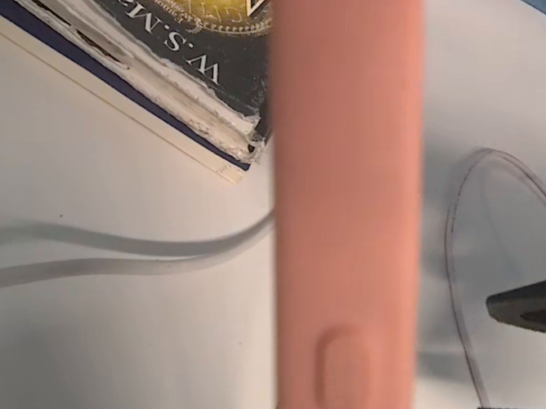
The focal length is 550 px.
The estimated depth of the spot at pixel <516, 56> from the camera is 45.9 centimetres.
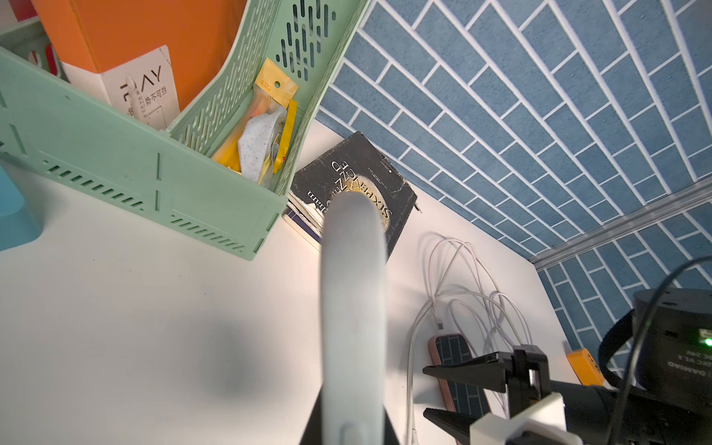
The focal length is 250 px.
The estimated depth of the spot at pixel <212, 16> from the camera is 21.4 centimetres.
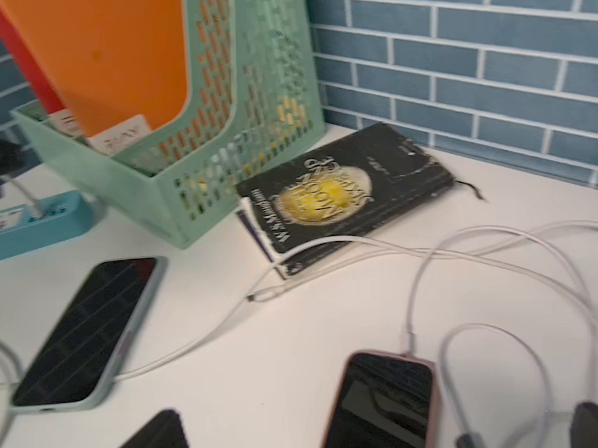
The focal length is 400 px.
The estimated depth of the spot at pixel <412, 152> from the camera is 48.5 centimetres.
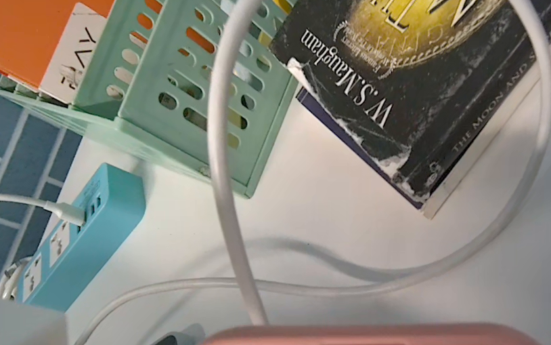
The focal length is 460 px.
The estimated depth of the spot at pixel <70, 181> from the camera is 57.7 centimetres.
